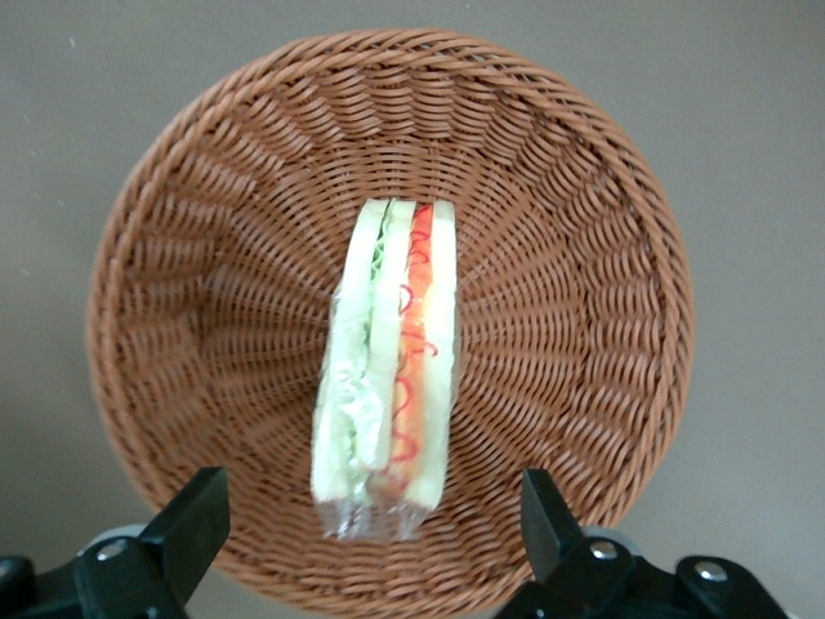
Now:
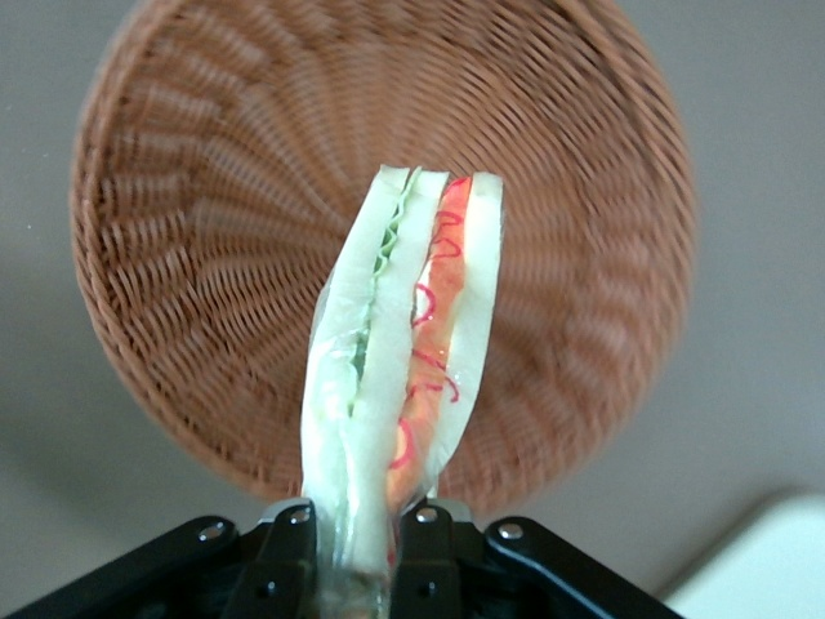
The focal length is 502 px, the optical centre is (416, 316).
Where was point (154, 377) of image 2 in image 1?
[150, 446]
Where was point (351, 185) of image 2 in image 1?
hidden
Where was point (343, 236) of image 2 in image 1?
hidden
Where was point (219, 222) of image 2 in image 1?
[236, 291]
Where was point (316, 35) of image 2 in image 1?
[361, 132]
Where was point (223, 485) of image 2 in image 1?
hidden
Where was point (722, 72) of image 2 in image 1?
[703, 210]
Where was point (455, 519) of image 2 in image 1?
on the gripper
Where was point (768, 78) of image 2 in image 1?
[738, 220]
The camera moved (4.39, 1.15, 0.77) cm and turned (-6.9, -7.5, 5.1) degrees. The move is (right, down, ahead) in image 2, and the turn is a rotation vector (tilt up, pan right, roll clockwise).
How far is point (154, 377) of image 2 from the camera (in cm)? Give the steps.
In image 1: (150, 446)
Lens distortion: small
Corrected for the turn = (150, 446) rotated by (6.9, 7.5, -5.1) degrees = (243, 396)
Disparity in x = 243 − 154 = 89 px
Pixels from centre = 243 − 416 = -173 px
Depth = (focal length × move right − pixels from centre × move ahead) / disparity = (502 × 4.39 − (-173) × 0.77) / 89 = (2203.78 − (-133.21)) / 89 = 2336.99 / 89 = 26.3 cm
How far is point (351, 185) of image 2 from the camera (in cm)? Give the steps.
In image 1: hidden, so can't triangulate
Depth by eye ≈ 27.2 cm
